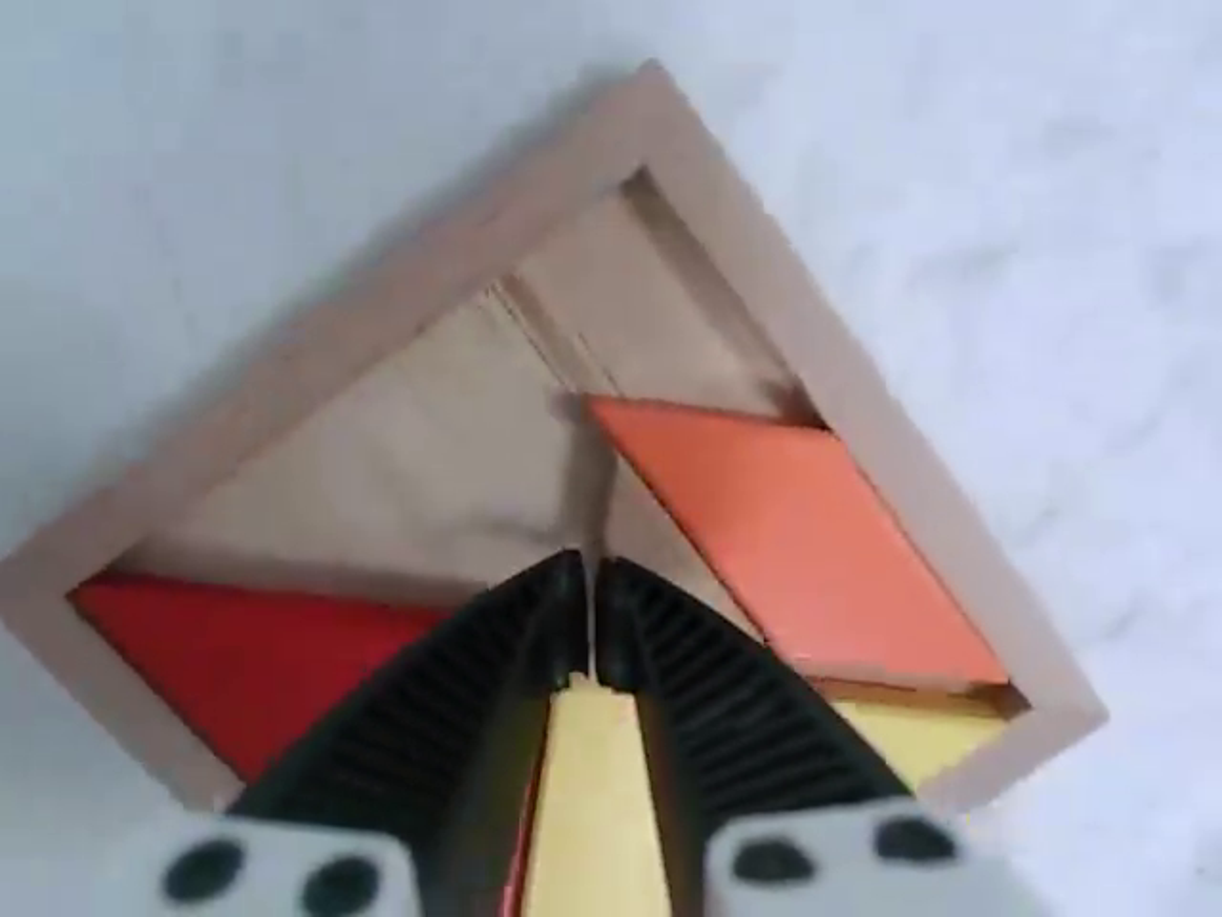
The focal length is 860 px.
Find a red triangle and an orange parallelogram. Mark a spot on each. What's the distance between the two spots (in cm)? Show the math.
Red triangle: pixel (251, 652), depth ≈ 12.5 cm
Orange parallelogram: pixel (793, 537), depth ≈ 12.1 cm
Difference across the image ≈ 7.9 cm
Depth difference = 12.5 − 12.1 = 0.4 cm
Straight-line distance = √(difference across the image² + depth difference²) = √(7.9² + 0.4²) = 7.9 cm
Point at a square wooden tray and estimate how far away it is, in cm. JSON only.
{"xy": [793, 335], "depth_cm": 12.0}
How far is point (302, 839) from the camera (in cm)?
7.6
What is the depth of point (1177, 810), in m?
0.140
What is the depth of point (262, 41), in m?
0.111
